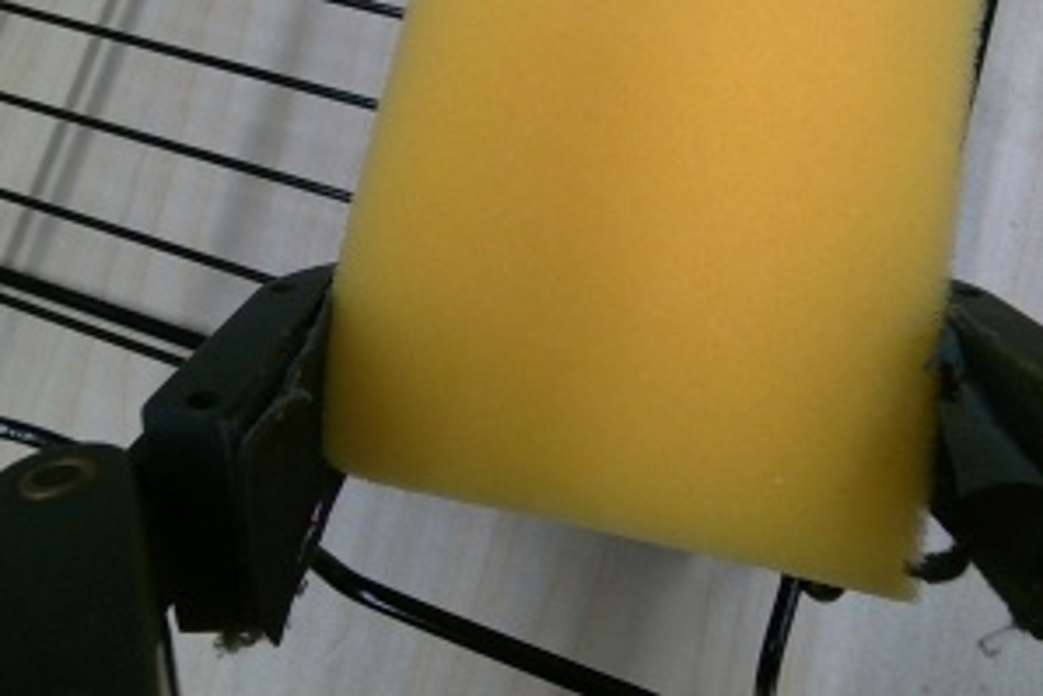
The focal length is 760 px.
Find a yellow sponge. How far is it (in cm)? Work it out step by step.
Location: (642, 281)
Edges: (367, 162), (948, 227)
Size in the image = sqrt((948 - 367)**2 + (227 - 162)**2) = 585 px
Real size ~ 6.7 cm
Distance from the camera = focal length * real size / size in the image = 760 * 6.7 / 585 = 8.7 cm
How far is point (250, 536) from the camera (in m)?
0.068
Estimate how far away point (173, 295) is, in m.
0.173
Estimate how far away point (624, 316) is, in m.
0.081
